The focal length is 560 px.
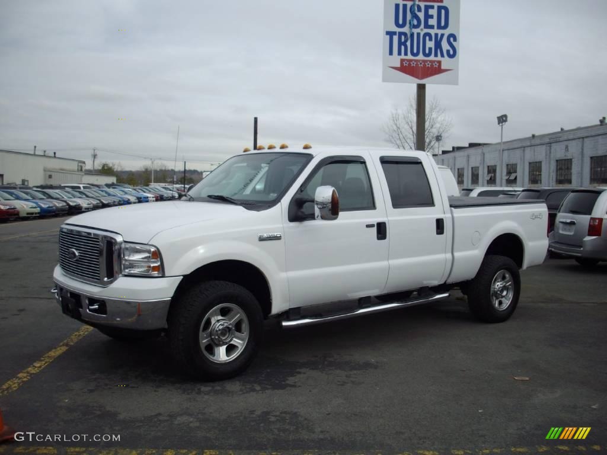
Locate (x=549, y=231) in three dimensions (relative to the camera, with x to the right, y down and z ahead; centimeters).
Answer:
(585, 9, 1345)

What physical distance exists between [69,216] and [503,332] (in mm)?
30052

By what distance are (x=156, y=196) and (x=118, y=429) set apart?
48.0m

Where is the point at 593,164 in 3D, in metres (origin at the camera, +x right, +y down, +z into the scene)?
(17.64, -3.81, 34.41)

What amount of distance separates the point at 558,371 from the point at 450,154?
54.8 meters

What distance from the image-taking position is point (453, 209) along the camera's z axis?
6.53 m

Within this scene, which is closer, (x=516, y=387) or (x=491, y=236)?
(x=516, y=387)

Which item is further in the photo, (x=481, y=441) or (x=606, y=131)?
(x=606, y=131)

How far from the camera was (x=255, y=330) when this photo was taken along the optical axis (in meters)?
4.96

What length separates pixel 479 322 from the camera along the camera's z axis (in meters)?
7.13

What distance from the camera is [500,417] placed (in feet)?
13.6

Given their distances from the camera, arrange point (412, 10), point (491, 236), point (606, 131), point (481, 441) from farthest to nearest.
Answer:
point (606, 131), point (412, 10), point (491, 236), point (481, 441)

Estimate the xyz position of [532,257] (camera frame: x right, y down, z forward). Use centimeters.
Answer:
(304, 40, 749)

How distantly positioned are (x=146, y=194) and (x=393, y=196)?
4367 cm

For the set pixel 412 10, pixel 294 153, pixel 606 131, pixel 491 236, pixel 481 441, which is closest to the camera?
pixel 481 441

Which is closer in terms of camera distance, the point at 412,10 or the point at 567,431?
the point at 567,431

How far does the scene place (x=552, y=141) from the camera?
127 feet

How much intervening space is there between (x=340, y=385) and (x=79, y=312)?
7.52 feet

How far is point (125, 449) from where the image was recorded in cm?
357

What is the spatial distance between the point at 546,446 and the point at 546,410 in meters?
0.62

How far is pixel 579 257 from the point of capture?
11750 mm

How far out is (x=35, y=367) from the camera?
5133 millimetres

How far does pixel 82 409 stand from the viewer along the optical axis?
165 inches
